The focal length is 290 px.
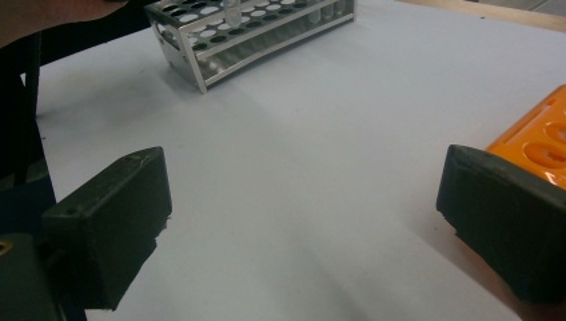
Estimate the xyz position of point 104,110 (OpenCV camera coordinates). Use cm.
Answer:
(-20.1, -5.6, 32.6)

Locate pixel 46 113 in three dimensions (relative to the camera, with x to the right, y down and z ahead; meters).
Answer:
(-0.277, -0.055, 0.338)

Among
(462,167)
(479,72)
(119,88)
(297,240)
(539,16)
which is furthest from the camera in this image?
(539,16)

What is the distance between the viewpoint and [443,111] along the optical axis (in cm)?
25.0

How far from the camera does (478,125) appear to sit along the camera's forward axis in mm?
233

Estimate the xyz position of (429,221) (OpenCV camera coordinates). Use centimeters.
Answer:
(9.2, 3.8, 18.1)

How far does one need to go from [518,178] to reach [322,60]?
0.973 feet

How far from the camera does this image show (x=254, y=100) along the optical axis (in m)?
0.299

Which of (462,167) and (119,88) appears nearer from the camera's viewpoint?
(462,167)

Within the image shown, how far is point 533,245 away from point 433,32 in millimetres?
362

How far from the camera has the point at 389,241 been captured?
0.175 meters

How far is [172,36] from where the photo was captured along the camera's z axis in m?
0.315

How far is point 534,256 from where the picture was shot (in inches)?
2.48

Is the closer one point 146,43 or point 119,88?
point 119,88

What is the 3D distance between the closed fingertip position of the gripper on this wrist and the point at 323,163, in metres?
0.116

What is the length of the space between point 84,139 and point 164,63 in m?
0.152

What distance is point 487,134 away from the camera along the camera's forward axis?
0.225 m

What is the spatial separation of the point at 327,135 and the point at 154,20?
0.800 feet

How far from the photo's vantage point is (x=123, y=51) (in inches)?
17.14

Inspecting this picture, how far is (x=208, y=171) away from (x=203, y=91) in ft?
0.396

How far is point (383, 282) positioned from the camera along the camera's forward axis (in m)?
0.159

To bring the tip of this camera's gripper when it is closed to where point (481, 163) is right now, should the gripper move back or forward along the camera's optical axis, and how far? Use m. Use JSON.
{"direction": "back", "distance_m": 0.040}

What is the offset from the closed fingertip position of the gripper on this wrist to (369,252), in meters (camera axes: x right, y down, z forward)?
(0.043, 0.048, 0.060)

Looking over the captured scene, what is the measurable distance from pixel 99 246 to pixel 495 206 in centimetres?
9.1

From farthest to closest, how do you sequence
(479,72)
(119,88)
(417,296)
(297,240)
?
(119,88) → (479,72) → (297,240) → (417,296)

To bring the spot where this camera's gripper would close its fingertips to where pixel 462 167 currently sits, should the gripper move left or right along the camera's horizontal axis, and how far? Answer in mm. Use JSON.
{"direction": "right", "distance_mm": 39}

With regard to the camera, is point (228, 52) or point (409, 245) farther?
point (228, 52)
